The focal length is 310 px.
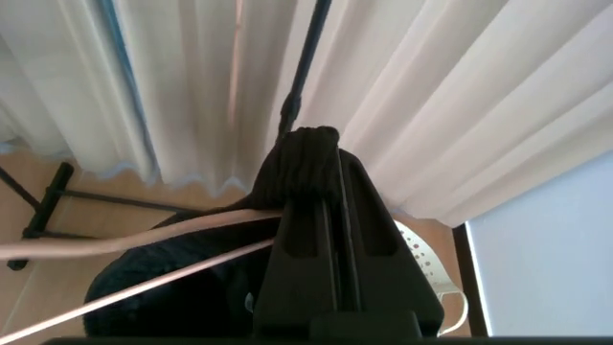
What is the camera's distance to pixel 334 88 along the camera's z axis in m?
0.83

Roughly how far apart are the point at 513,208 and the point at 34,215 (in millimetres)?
1616

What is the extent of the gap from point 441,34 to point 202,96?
25.50 inches

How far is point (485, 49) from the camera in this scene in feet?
2.18

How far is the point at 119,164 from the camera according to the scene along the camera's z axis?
3.802 ft

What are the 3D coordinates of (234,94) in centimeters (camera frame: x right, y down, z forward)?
(-20.1, -22.4, 88.0)

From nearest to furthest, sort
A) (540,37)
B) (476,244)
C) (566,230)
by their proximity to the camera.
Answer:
(540,37)
(566,230)
(476,244)

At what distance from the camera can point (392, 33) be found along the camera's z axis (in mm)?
657

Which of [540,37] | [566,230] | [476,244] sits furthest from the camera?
[476,244]

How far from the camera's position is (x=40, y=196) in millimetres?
1044

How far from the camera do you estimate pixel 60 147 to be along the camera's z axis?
108.3 cm

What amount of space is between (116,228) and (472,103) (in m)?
1.20

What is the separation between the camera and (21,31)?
66.2cm

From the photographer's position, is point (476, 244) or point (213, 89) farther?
point (476, 244)

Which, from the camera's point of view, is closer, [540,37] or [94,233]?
[540,37]

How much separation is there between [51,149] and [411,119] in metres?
1.24

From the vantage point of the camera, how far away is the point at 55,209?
1.04 m

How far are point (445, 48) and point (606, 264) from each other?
2.257 ft

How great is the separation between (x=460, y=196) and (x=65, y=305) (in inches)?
54.52

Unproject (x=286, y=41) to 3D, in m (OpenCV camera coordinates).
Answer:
(-0.041, -0.306, 0.714)

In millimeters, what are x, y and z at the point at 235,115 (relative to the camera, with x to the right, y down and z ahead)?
(-215, -177, 952)

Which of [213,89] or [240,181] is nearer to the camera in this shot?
[213,89]

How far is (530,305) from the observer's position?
936 millimetres
